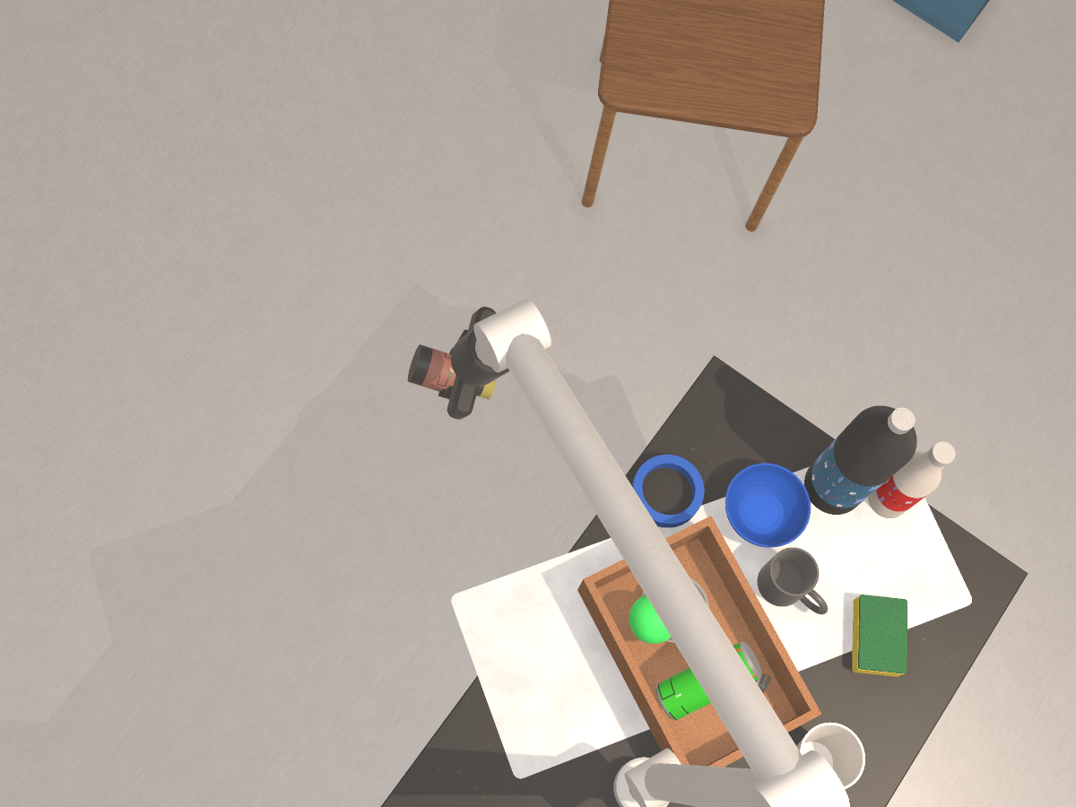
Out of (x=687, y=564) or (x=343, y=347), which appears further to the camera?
(x=343, y=347)

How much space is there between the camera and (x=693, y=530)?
1.919m

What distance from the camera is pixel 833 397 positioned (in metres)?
3.095

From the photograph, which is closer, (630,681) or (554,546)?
(630,681)

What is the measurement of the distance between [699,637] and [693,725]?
692 millimetres

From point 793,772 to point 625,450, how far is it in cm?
185.1

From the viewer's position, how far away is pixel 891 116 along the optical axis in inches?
131.42

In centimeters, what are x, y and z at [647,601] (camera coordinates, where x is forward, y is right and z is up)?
(188.0, 14.7, -26.5)

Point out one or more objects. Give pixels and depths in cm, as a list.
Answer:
- bottle (912,481): 188.4 cm
- mug (791,580): 198.0 cm

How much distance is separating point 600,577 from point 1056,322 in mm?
1759

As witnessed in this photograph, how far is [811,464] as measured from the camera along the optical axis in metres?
2.019

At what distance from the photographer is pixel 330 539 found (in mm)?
2907

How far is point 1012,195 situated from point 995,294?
26.5 cm

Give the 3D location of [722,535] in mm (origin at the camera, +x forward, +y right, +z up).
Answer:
(1920, 252, -181)

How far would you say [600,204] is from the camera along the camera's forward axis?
10.508ft

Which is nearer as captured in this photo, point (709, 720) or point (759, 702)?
point (759, 702)

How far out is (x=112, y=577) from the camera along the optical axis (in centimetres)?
284.7

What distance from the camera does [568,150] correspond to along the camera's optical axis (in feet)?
10.636
